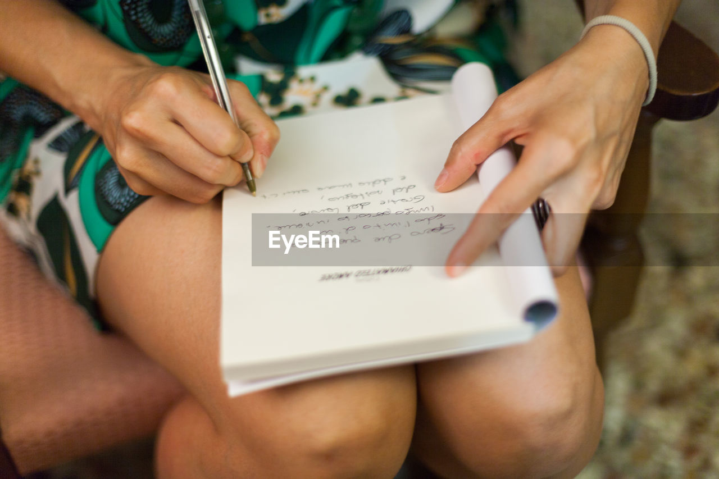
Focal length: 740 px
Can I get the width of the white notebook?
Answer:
~0.15 m
